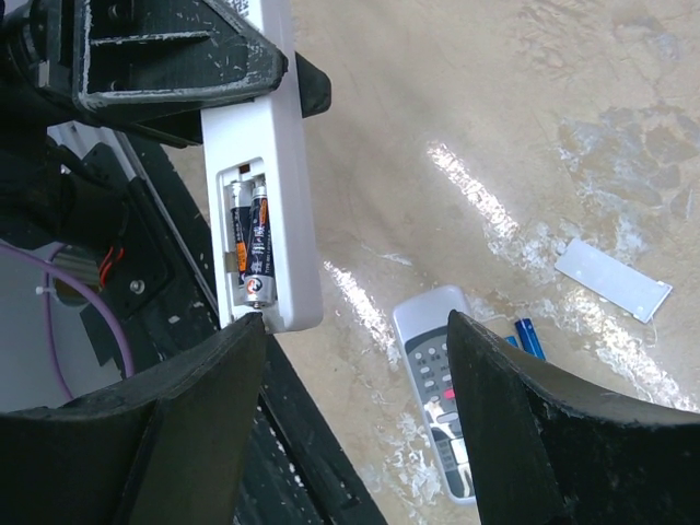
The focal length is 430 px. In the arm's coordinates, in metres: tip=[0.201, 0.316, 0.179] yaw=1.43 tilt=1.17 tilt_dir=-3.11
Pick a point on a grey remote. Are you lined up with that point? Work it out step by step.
Grey remote: pixel (440, 399)
Spot straight below the gripper: (446, 352)
Gap right in the picture ≈ -0.004 m
Gap up in the picture ≈ -0.031 m
Picture right, in the arm's axes = (cos(yaw), sin(yaw)) = (cos(1.43), sin(1.43)) = (0.140, 0.990)
Picture up, in the arm's axes = (-sin(yaw), cos(yaw)) = (-0.990, 0.140)
Move = gap right × picture right + gap up × picture up = -0.004 × (0.140, 0.990) + (-0.031) × (-0.990, 0.140) = (0.030, -0.008) m
Target = tip + move = (0.201, 0.316) + (0.030, -0.008) = (0.231, 0.308) m
Distance to move = √(0.030² + (-0.008)²) = 0.031 m
Lined up (within 0.02 m)? 0.031 ≥ 0.02, so no
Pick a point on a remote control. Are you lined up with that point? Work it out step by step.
Remote control: pixel (287, 164)
Spot straight below the gripper: (446, 352)
Gap right in the picture ≈ -0.016 m
Gap up in the picture ≈ 0.052 m
Picture right, in the arm's axes = (cos(yaw), sin(yaw)) = (cos(1.43), sin(1.43)) = (0.140, 0.990)
Picture up, in the arm's axes = (-sin(yaw), cos(yaw)) = (-0.990, 0.140)
Move = gap right × picture right + gap up × picture up = -0.016 × (0.140, 0.990) + 0.052 × (-0.990, 0.140) = (-0.054, -0.009) m
Target = tip + move = (0.201, 0.316) + (-0.054, -0.009) = (0.147, 0.307) m
Distance to move = √((-0.054)² + (-0.009)²) = 0.055 m
Lined up (within 0.02 m)? 0.055 ≥ 0.02, so no
